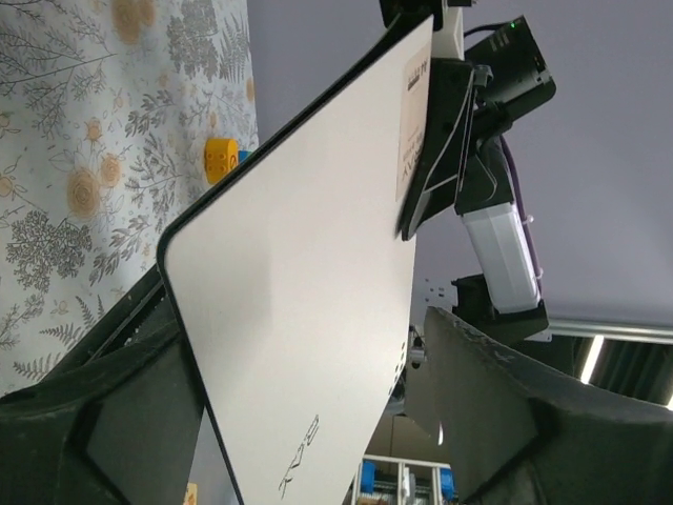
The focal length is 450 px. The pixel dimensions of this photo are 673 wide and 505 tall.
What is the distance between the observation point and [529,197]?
2.743ft

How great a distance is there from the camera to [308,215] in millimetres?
160

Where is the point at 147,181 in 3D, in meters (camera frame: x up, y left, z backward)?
(0.073, 0.194, -0.459)

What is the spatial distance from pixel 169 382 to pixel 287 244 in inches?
2.37

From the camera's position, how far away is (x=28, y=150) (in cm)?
30.4

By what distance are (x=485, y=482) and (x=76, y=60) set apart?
0.395 meters

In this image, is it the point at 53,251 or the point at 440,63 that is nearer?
the point at 440,63

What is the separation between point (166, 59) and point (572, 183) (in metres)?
0.696

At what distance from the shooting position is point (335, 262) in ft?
0.657

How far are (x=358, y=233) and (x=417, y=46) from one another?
4.32 inches

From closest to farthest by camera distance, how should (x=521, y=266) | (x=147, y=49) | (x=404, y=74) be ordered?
(x=404, y=74)
(x=147, y=49)
(x=521, y=266)

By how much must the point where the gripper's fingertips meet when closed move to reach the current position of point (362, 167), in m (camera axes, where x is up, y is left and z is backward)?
(0.058, -0.017, -0.055)

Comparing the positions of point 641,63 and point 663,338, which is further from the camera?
point 663,338

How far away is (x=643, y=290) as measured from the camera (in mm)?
897

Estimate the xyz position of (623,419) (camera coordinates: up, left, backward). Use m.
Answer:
(-0.020, -0.034, -0.054)

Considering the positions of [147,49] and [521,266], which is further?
[521,266]

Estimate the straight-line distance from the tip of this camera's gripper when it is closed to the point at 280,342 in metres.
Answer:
0.022

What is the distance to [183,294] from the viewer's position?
0.334 feet

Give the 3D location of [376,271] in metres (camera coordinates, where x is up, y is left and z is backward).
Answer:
(-0.012, -0.024, -0.271)

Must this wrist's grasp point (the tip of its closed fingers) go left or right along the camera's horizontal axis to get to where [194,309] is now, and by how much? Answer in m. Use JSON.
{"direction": "left", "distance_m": 0.029}

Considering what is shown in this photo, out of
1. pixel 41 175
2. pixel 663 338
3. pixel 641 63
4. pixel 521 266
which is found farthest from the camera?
pixel 663 338

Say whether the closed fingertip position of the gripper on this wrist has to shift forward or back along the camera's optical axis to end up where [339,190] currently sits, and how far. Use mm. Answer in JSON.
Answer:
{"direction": "forward", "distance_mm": 35}

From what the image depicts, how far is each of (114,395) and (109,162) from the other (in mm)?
371

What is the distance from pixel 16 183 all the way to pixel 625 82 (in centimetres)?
83.5

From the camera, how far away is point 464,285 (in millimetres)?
621

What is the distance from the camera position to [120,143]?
0.407m

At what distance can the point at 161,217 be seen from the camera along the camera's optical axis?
48.9cm
